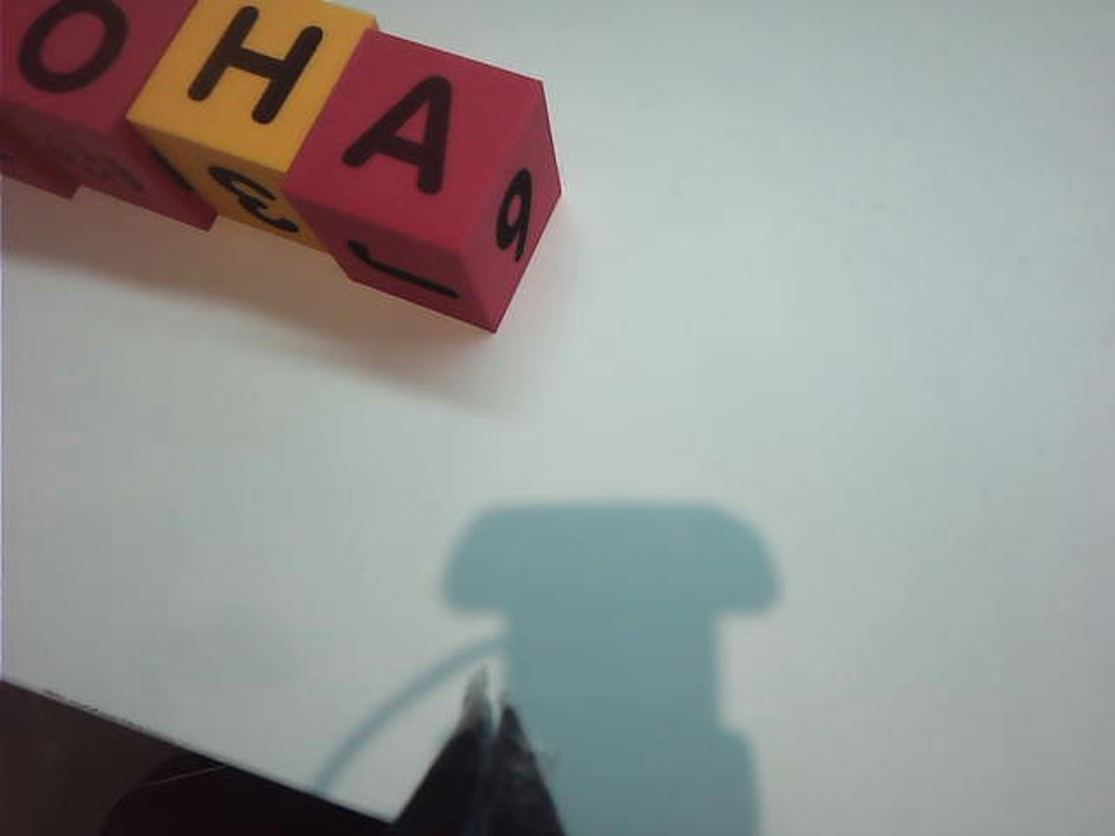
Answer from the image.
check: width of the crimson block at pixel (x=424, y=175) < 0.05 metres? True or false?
False

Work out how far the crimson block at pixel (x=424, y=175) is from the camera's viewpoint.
It's 0.192 metres away.

